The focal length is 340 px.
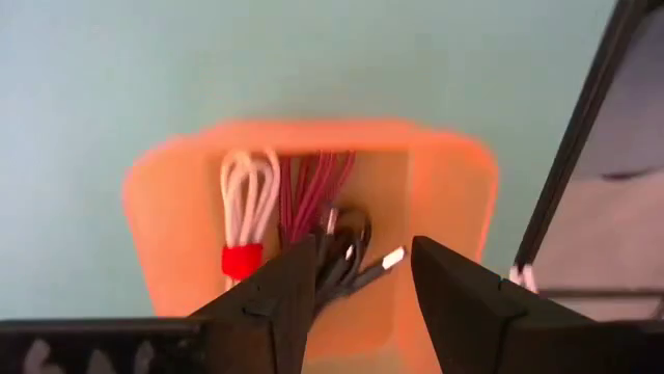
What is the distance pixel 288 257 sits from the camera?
86 mm

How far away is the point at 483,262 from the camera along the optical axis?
0.879ft

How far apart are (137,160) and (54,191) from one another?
0.045 metres

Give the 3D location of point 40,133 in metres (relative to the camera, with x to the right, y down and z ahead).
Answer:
(-0.146, -0.028, 0.165)

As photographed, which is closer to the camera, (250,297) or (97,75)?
(250,297)

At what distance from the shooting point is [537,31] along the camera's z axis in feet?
0.694

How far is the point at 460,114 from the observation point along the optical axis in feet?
0.717

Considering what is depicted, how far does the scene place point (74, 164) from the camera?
0.568 ft

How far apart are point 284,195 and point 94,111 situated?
0.104 metres

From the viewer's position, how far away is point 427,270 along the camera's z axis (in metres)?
0.090

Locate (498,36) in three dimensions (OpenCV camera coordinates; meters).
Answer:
(0.102, -0.095, 0.207)

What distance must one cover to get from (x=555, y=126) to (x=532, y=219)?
0.074 meters

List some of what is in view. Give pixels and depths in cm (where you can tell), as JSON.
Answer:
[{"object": "black cable", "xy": [342, 255]}, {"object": "red cable", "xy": [310, 192]}, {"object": "red tie", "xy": [242, 261]}, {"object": "black frame rail", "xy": [581, 135]}, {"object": "orange bin", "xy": [310, 165], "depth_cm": 18.6}]

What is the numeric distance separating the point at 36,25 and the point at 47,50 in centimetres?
1.0

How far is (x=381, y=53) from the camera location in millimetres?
194

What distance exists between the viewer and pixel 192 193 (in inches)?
7.51

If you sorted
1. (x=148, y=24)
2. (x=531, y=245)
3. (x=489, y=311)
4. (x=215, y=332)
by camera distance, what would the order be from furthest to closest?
(x=531, y=245) > (x=148, y=24) > (x=489, y=311) > (x=215, y=332)
